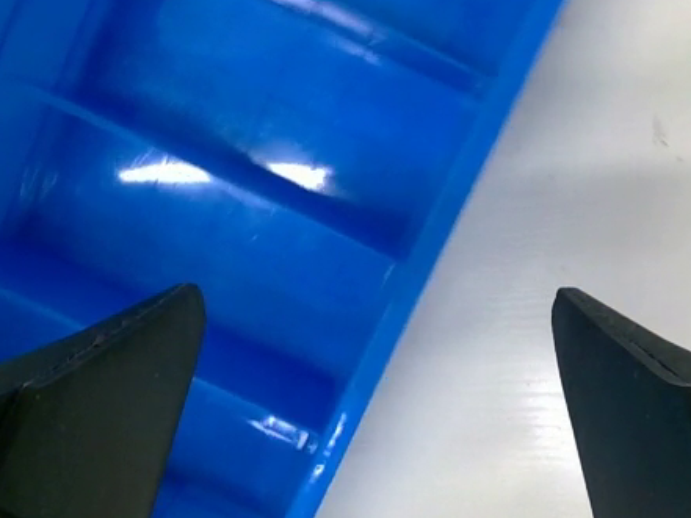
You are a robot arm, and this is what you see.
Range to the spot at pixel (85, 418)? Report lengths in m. about 0.101 meters
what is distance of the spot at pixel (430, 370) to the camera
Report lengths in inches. about 12.6 inches
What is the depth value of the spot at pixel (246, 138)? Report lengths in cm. about 30.6 centimeters
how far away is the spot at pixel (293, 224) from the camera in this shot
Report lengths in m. about 0.311 meters
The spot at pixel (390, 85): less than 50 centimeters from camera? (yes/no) yes
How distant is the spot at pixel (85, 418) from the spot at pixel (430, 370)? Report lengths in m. about 0.237 meters
